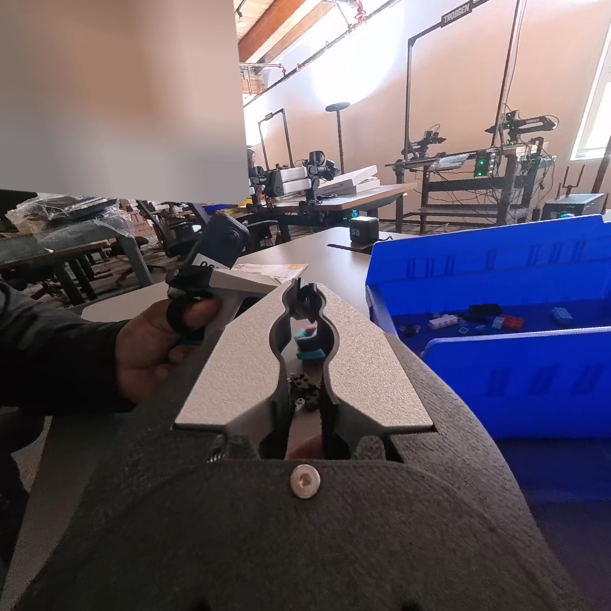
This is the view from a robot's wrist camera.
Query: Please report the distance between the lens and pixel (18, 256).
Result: 1.40 m.
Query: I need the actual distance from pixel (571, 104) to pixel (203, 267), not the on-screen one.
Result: 3.98 m.
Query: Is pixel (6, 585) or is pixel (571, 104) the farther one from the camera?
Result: Pixel (571, 104).
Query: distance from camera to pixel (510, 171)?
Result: 2.23 m.
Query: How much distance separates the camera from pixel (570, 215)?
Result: 2.02 m.
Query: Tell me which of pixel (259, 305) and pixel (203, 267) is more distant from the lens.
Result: Pixel (203, 267).
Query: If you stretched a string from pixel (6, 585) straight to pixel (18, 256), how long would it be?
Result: 1.90 m.
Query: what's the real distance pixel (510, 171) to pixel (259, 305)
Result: 3.02 m.
